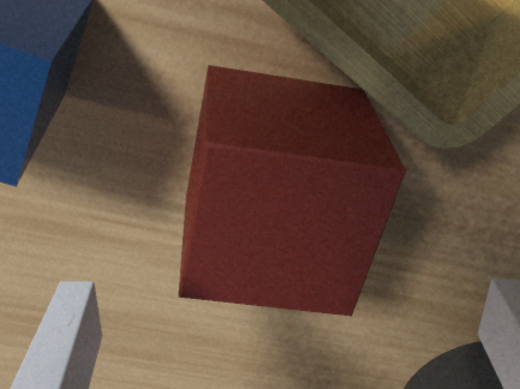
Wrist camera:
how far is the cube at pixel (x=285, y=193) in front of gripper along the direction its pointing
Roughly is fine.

3 cm

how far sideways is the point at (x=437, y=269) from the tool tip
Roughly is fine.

7 cm to the right

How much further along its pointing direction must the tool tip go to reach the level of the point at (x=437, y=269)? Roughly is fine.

9 cm

